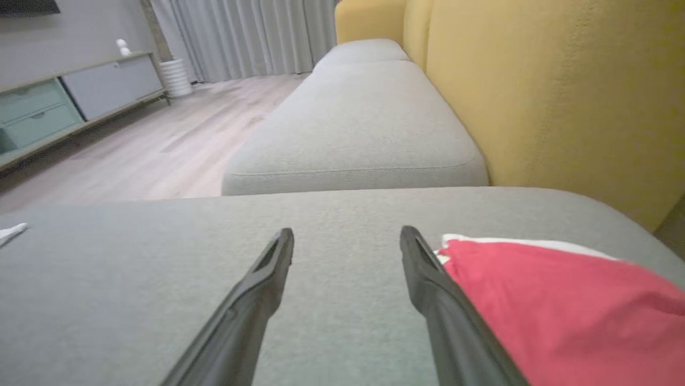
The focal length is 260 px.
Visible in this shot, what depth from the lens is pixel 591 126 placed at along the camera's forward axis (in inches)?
14.42

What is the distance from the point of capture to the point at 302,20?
2961mm

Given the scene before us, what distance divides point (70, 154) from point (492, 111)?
101.16 inches

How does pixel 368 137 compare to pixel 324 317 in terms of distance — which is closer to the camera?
pixel 324 317

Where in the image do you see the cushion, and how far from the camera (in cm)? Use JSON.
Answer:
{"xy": [161, 279], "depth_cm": 25.6}

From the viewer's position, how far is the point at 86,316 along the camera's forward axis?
22.9cm

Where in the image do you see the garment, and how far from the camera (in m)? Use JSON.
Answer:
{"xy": [546, 301], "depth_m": 0.163}

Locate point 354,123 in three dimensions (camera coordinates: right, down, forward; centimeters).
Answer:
(2.6, -20.7, 60.1)

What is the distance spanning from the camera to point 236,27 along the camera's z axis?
3.084 meters

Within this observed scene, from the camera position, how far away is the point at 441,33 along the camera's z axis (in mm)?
970

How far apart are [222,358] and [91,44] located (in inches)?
131.34

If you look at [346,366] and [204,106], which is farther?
[204,106]

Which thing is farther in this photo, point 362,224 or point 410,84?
point 410,84

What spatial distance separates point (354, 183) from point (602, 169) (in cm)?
40.1

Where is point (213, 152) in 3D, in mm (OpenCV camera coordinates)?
(-756, -359, 1530)

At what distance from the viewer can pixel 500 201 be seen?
332mm

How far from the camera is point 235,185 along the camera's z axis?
54.3 cm

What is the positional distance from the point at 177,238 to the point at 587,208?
49.7 centimetres

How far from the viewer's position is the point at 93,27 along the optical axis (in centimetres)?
214.2
